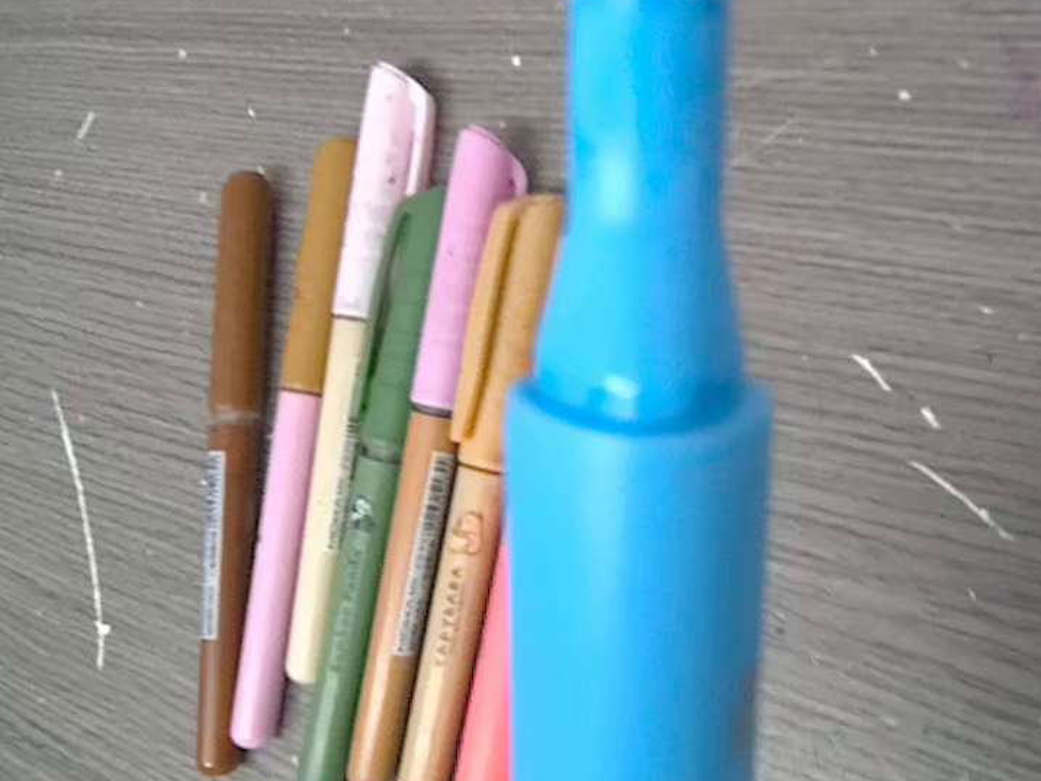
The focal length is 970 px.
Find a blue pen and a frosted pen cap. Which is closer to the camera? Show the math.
Blue pen: at (642, 421), depth ≈ 4.5 cm
Frosted pen cap: at (399, 108), depth ≈ 22.9 cm
Compare the depths: 4.5 < 22.9
Closer to the camera: blue pen
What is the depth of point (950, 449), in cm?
17.6
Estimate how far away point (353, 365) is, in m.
0.23
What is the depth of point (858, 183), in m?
0.19
